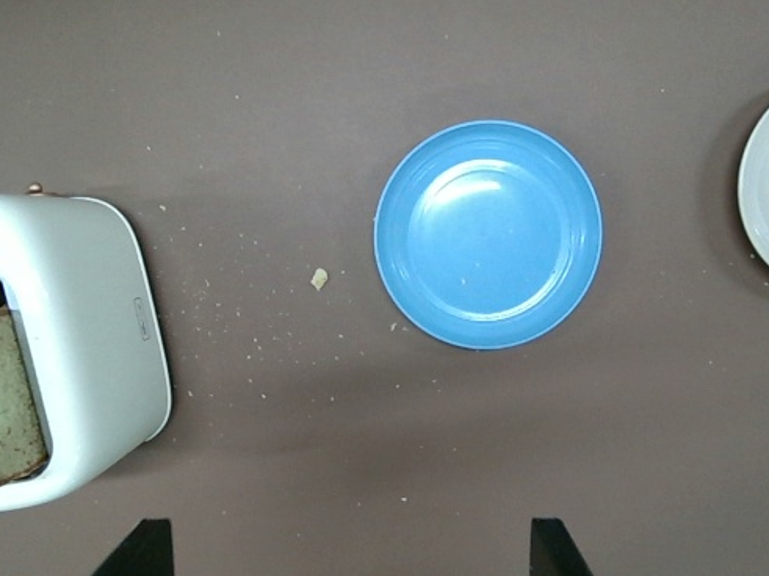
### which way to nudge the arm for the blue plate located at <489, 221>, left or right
right

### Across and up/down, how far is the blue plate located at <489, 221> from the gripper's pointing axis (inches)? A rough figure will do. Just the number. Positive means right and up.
(4, 4)

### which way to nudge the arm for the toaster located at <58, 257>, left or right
left

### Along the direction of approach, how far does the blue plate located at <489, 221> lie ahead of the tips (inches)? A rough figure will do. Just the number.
15

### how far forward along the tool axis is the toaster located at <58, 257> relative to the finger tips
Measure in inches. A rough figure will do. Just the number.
11

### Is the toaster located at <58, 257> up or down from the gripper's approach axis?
up

